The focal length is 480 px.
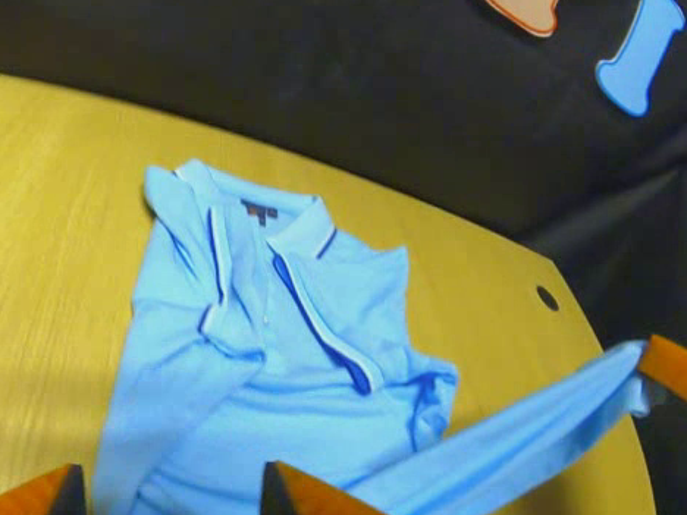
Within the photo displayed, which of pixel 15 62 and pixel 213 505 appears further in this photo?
pixel 15 62

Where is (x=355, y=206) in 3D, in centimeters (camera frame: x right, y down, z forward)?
(1.7, -7.0, 57.5)

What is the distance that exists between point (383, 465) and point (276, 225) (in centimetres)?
26.7

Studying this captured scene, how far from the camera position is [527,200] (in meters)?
0.737

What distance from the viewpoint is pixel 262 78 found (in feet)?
1.618

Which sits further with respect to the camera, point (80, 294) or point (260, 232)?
point (260, 232)

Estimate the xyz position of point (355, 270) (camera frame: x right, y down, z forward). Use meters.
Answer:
(0.012, 0.014, 0.442)

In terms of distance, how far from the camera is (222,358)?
0.277 metres

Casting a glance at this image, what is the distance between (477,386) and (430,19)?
1.421 ft

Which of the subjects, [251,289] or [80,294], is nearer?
[80,294]

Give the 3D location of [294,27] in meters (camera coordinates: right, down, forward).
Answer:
(-0.033, -0.279, 0.449)

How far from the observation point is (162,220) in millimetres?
342

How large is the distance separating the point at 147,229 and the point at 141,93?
0.241 m

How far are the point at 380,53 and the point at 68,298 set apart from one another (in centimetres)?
43.8

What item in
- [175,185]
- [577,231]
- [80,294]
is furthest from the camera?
[577,231]

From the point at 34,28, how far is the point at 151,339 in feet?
1.350

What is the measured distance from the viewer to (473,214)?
29.23 inches

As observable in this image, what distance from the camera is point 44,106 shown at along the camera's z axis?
0.407 metres

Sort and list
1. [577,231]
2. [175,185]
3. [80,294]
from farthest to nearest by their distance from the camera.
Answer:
[577,231] > [175,185] > [80,294]

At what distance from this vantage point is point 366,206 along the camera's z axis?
58.8 centimetres

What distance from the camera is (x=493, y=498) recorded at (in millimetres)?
296

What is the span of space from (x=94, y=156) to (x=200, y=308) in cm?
22.2

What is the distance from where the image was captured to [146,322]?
0.865 feet
